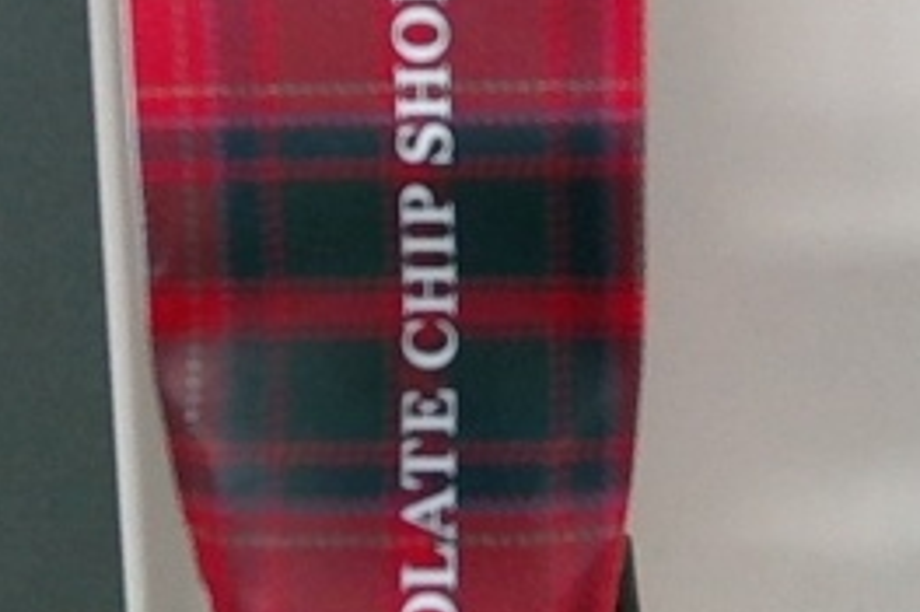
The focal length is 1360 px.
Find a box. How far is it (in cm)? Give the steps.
Position in the image: (393, 208)
Edges: (147, 237), (643, 225)
Size in pixels = sqrt((643 - 147)**2 + (237 - 225)**2) = 496 px
Physical size ~ 3.7 cm
Depth = focal length * physical size / size in pixels = 1360 * 3.7 / 496 = 10.1 cm
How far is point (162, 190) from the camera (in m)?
0.101
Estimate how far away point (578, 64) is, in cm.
9.9
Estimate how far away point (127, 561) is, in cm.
21.1
